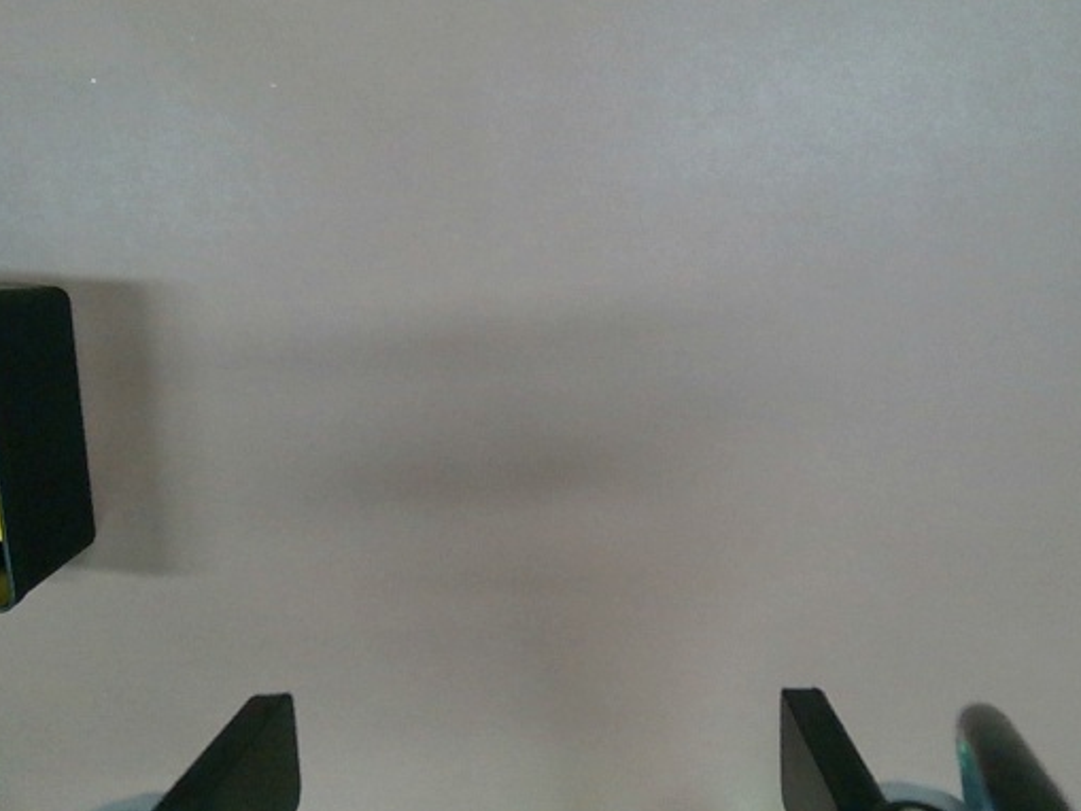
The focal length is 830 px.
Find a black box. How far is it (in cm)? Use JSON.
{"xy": [15, 381], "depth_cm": 58.8}
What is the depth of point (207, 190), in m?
0.618
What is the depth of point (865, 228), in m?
0.571
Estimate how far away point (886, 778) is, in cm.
67.3
